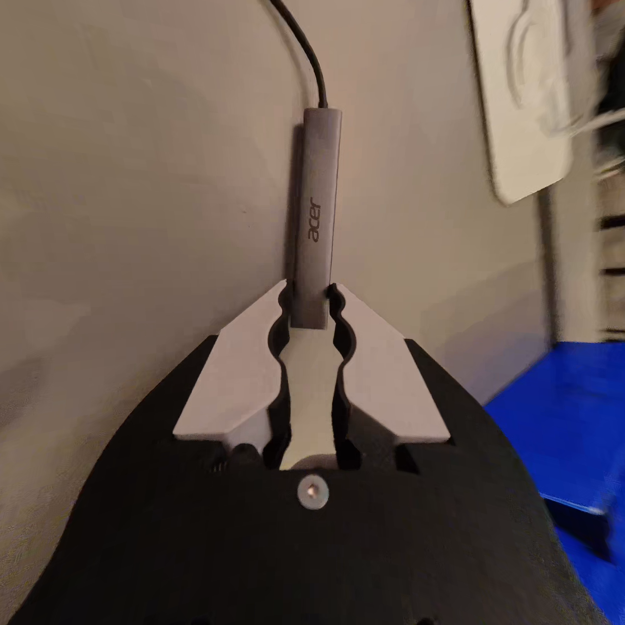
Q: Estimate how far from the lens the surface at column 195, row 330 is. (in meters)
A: Around 0.133 m.
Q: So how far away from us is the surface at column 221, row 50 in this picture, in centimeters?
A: The camera is 13.0 cm from the surface at column 221, row 50.
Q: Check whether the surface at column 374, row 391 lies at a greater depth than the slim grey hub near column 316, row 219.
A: nope
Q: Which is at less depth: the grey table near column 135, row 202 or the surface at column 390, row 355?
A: The surface at column 390, row 355 is closest.
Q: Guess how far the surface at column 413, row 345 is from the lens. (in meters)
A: Roughly 0.091 m from the viewpoint.
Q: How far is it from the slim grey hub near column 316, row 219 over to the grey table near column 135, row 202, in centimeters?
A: Estimated: 8.7 cm.
